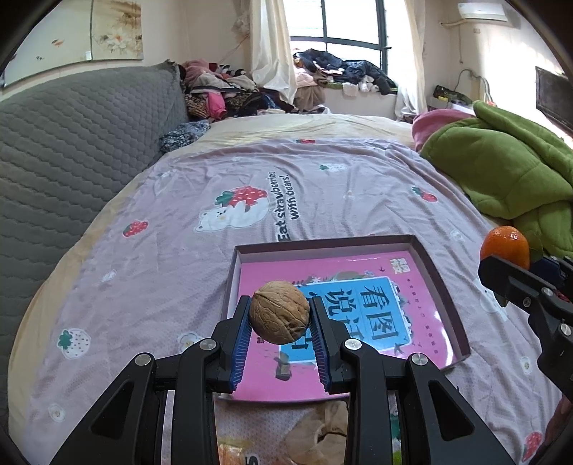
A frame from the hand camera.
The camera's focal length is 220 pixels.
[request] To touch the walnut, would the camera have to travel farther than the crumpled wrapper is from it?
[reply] no
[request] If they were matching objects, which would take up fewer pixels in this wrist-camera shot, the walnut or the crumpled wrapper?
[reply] the crumpled wrapper
